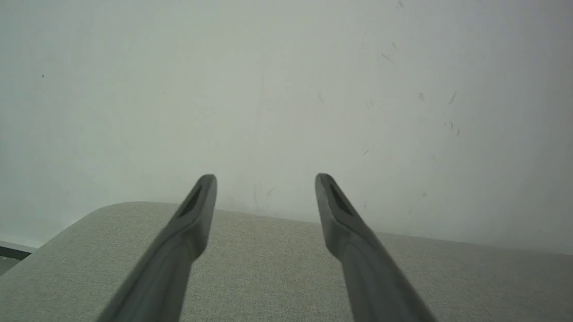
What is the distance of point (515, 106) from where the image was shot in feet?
1.691

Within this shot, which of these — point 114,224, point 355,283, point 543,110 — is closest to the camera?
point 355,283

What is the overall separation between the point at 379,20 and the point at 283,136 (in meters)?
0.298

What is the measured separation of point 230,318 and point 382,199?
0.442 m

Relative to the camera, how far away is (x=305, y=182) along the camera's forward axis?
0.600 metres

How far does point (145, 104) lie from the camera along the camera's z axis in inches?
21.82

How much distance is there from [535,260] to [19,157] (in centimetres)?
117.6

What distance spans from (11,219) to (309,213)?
0.882 meters

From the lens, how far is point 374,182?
0.591m

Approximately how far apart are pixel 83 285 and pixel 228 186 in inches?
13.76

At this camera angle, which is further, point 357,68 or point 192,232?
point 357,68

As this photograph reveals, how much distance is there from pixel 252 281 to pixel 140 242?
0.185m

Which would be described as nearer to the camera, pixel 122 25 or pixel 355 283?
pixel 355 283

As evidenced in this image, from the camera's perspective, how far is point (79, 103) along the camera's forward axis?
56.2 centimetres

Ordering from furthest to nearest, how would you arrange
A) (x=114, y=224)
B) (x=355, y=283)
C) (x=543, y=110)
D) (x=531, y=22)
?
(x=543, y=110)
(x=531, y=22)
(x=114, y=224)
(x=355, y=283)

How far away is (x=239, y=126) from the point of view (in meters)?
0.561

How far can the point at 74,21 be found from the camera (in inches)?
19.56

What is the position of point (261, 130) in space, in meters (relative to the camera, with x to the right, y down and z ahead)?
(-0.055, -0.067, 0.562)

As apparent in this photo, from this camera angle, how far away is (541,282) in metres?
0.392

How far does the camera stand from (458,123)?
1.750 feet

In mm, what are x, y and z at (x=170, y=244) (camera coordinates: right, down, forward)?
(-33, 24, 73)

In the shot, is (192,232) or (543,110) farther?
(543,110)

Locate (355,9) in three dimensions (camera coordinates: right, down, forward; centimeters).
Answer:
(13.1, -28.8, 46.9)
